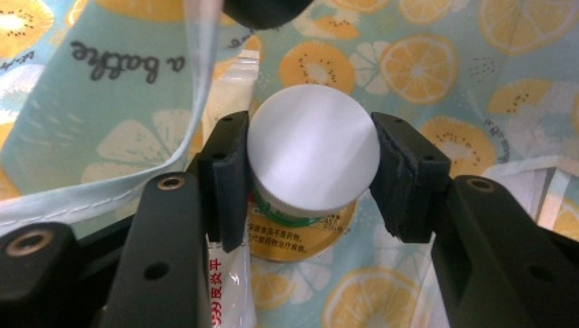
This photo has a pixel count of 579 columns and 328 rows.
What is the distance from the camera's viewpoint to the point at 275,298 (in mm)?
145

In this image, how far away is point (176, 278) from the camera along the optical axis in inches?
1.92

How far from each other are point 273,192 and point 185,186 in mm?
22

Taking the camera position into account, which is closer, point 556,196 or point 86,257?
point 86,257

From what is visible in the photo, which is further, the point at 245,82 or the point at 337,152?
the point at 245,82

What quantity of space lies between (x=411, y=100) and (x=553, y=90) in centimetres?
6.9

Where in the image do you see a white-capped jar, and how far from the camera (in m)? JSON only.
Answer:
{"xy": [312, 145], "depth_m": 0.081}

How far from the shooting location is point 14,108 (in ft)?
0.538

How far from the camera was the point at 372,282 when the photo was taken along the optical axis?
15.0 centimetres

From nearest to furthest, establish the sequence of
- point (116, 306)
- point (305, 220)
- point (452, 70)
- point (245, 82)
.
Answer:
1. point (116, 306)
2. point (305, 220)
3. point (245, 82)
4. point (452, 70)

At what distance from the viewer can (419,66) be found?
0.192 metres

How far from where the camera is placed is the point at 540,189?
170mm

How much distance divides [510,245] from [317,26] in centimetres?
18.3

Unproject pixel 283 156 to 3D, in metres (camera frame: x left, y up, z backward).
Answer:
(0.002, 0.002, -0.079)

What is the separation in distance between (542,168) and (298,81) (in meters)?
0.153

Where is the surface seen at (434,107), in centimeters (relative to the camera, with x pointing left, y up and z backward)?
(-9.1, 3.5, -18.4)

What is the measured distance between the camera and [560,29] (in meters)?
0.144

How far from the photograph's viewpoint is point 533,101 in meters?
0.162
